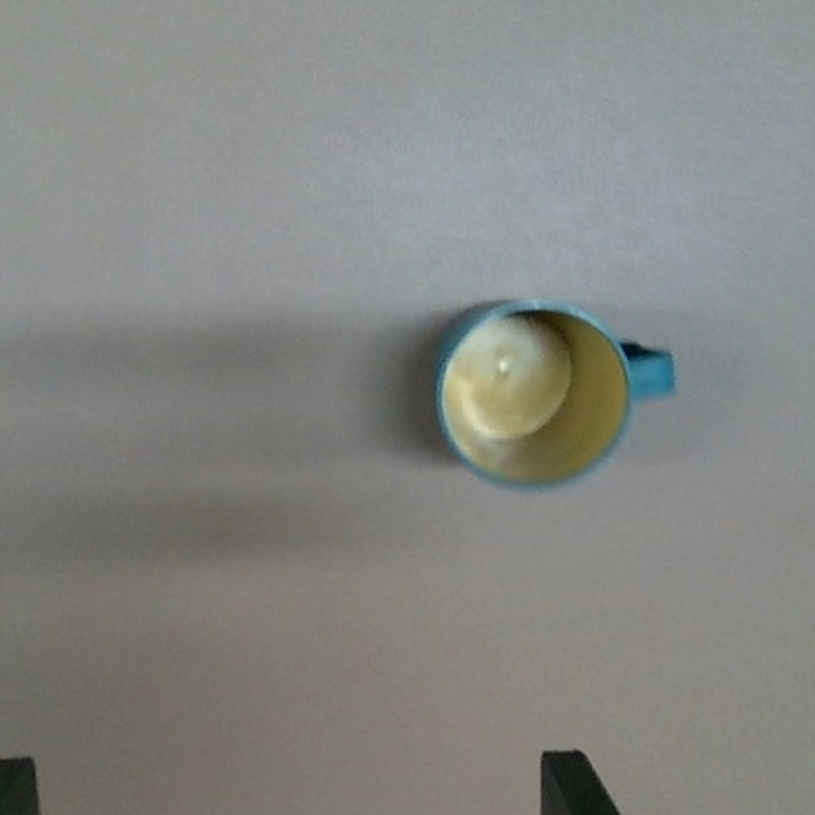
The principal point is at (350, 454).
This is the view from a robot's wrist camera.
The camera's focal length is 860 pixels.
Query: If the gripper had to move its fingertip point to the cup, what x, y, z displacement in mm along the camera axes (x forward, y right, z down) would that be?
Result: (290, 110, -96)
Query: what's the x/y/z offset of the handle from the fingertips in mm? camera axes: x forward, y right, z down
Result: (238, 152, -102)
